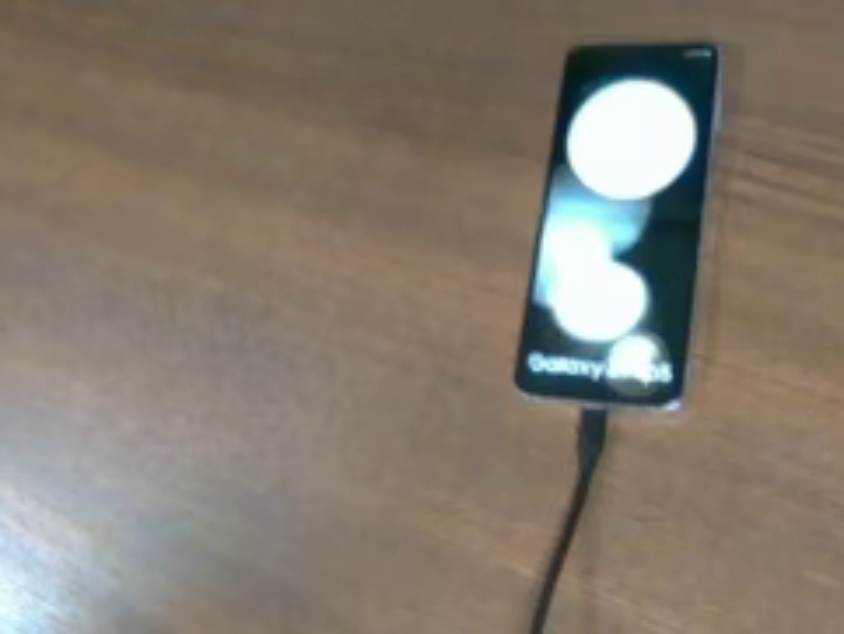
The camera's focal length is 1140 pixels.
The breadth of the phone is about 6.8 centimetres.
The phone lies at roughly 50.5 centimetres from the camera.
